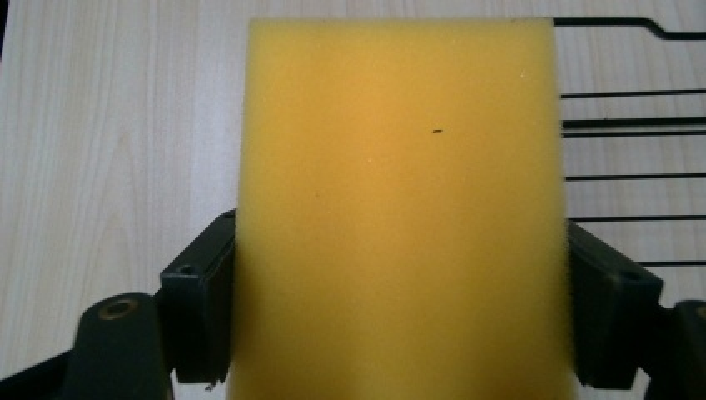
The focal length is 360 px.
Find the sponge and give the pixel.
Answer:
(400,209)

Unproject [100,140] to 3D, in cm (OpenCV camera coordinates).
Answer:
(-13.2, -3.1, 18.8)

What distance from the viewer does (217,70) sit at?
19.5 centimetres

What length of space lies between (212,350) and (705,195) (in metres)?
0.23

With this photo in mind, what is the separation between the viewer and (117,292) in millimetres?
174

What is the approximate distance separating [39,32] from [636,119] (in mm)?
325

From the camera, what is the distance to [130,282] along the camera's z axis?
0.575ft

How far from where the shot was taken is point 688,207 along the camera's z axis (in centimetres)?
17.7

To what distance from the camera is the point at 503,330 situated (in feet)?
0.23

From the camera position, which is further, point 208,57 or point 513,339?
point 208,57

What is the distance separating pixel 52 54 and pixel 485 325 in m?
0.25

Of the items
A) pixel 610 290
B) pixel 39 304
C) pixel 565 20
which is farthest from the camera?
pixel 565 20

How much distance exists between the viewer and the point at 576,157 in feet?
0.60

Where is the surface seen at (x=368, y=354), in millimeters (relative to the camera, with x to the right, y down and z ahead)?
(3, 30, 71)

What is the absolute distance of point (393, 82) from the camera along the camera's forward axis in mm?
68

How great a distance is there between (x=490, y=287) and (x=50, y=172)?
218 millimetres

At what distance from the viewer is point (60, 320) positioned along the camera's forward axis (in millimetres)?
172
